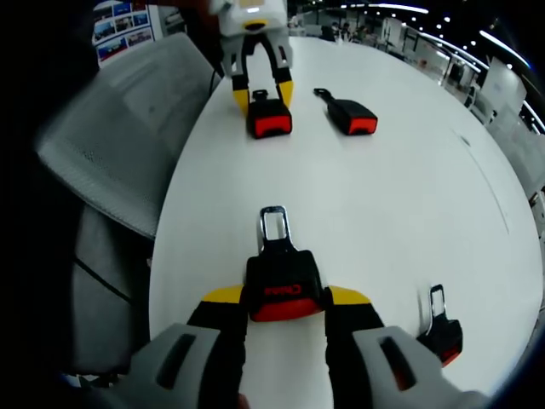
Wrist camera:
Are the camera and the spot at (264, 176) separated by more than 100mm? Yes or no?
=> yes
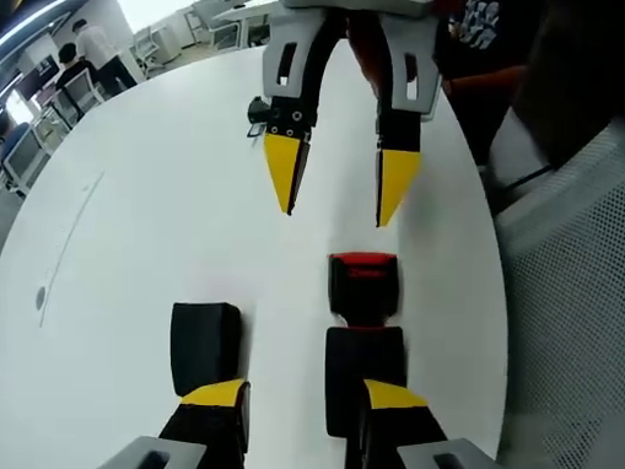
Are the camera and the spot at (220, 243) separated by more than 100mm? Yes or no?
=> yes
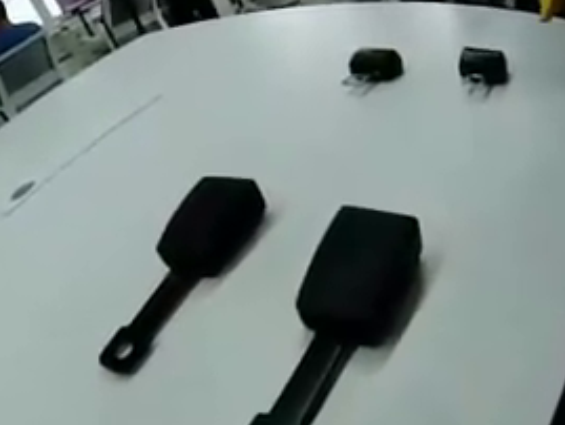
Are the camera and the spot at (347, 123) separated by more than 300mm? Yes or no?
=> yes
